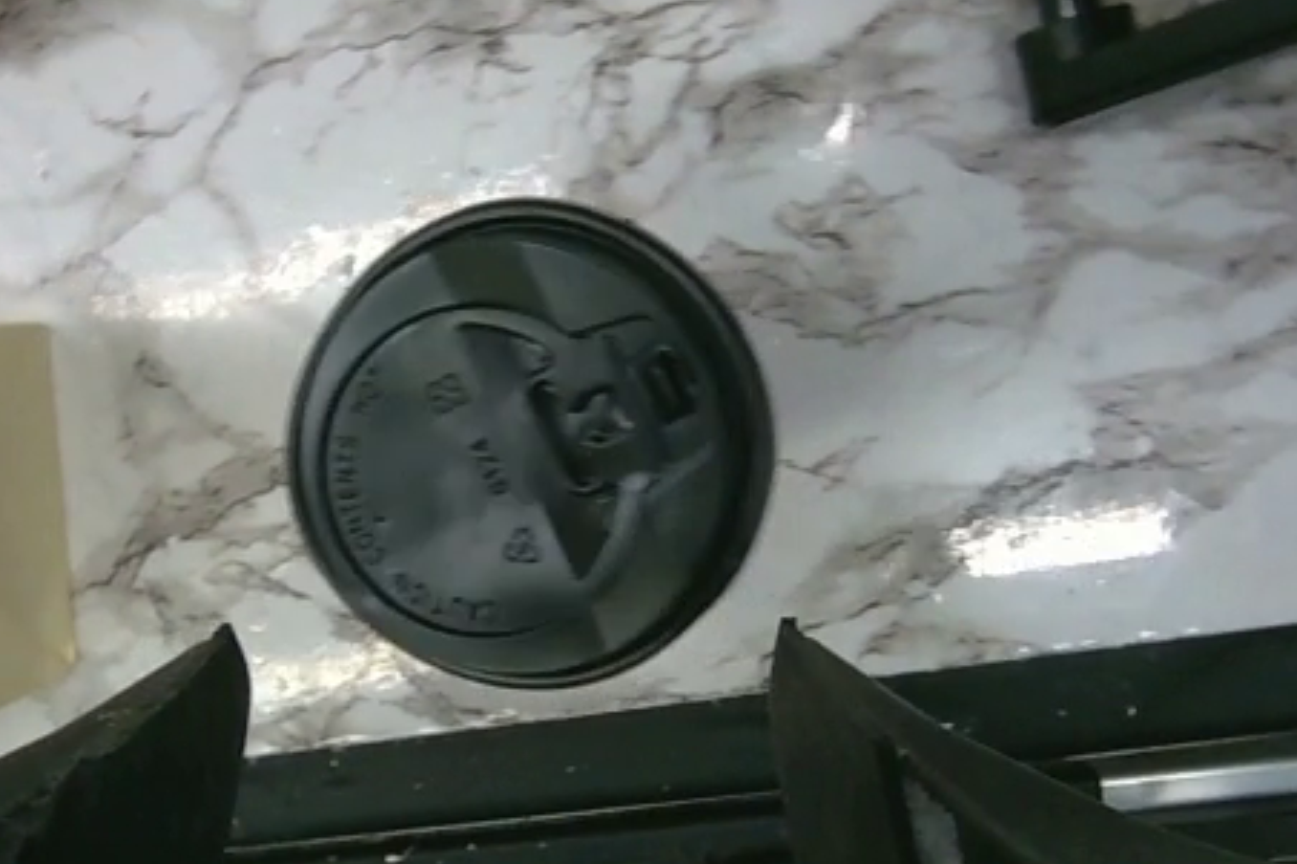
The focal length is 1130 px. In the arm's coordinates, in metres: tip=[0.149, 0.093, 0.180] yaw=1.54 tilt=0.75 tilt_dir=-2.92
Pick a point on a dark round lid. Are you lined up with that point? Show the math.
Dark round lid: at (535, 437)
Going straight down, the gripper lands at: (585, 589)
Gap right in the picture ~ -0.009 m
Gap up in the picture ~ 0.027 m
Picture right, in the arm's axes = (cos(yaw), sin(yaw)) = (cos(1.54), sin(1.54)) = (0.031, 1.000)
Picture up, in the arm's axes = (-sin(yaw), cos(yaw)) = (-1.000, 0.031)
Move = gap right * picture right + gap up * picture up = -0.009 * (0.031, 1.000) + 0.027 * (-1.000, 0.031) = (-0.027, -0.008) m
Goal = tip + move = (0.149, 0.093) + (-0.027, -0.008) = (0.122, 0.085) m
Distance to move = sqrt((-0.027)**2 + (-0.008)**2) = 0.028 m
Lined up (within 0.02 m)? 0.028 >= 0.02, so no
